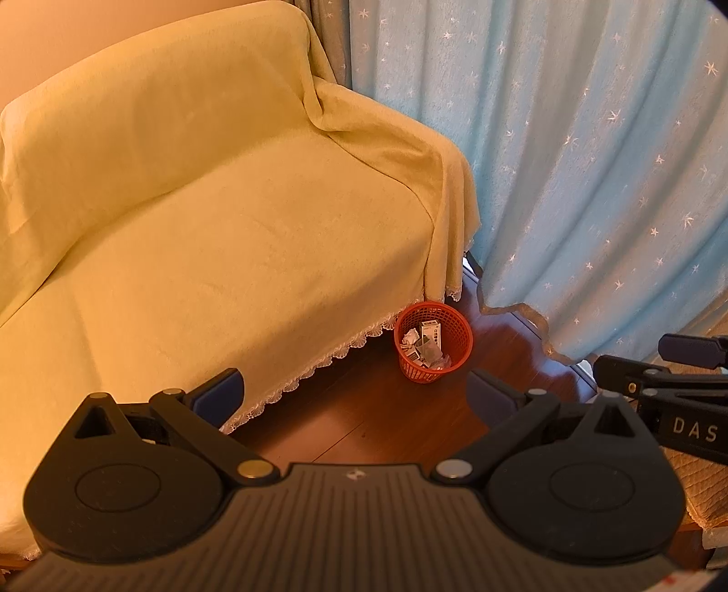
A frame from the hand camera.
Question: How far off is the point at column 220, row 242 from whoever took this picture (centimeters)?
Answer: Around 75.2 centimeters.

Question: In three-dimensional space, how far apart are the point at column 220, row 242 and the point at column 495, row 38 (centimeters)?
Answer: Around 82.8 centimeters.

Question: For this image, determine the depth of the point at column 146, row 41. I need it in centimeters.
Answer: Around 55.6 centimeters.

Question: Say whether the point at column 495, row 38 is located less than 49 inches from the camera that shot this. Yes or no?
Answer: Yes.

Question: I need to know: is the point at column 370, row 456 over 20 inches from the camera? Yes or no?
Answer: Yes.

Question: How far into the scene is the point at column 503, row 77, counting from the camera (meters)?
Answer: Around 0.664 meters.

